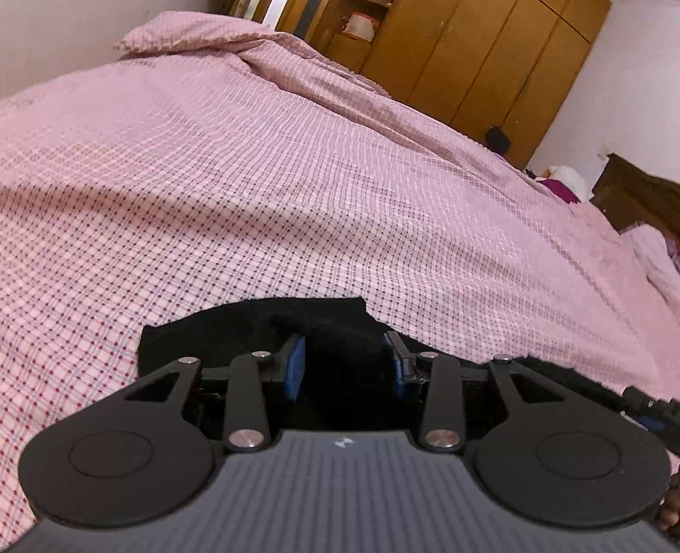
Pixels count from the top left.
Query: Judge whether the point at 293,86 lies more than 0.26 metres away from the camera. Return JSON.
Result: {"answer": true}
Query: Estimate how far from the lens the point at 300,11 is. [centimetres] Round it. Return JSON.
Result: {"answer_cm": 219}
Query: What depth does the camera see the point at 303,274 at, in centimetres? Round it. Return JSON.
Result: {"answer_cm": 23}
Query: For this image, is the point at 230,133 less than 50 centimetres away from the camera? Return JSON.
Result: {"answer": true}
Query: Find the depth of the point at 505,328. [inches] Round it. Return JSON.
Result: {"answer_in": 11}
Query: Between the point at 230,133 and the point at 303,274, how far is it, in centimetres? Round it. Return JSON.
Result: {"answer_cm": 21}
